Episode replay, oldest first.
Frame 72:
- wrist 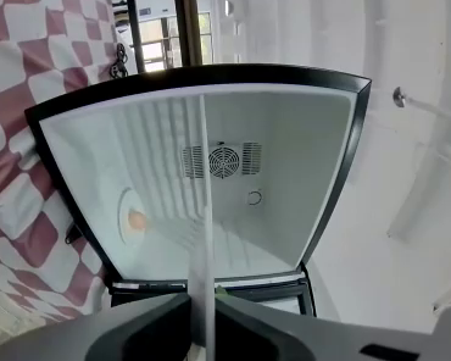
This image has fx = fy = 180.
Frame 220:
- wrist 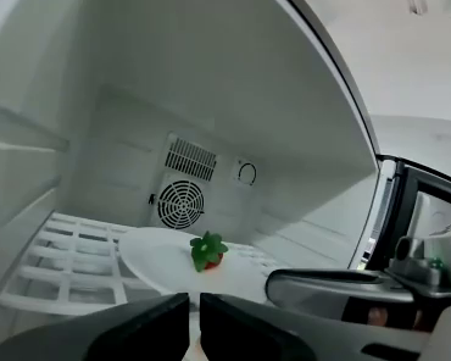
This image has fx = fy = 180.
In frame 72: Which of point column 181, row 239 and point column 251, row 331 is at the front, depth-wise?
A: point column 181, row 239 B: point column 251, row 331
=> B
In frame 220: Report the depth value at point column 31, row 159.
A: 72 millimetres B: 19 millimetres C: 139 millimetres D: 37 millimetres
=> A
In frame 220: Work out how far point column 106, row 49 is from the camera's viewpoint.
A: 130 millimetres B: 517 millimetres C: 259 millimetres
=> A
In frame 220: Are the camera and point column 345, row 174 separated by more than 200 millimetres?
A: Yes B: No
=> A
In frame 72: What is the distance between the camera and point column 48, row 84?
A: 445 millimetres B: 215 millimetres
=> B
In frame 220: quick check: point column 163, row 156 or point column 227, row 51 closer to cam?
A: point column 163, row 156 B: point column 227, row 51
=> B
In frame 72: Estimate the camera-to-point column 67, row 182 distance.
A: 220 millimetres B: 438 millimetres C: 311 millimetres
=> A
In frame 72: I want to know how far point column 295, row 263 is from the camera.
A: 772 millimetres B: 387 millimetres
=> B
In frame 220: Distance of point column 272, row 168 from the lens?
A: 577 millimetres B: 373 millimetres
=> B
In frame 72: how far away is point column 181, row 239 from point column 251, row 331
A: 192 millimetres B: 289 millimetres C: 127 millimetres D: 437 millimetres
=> D
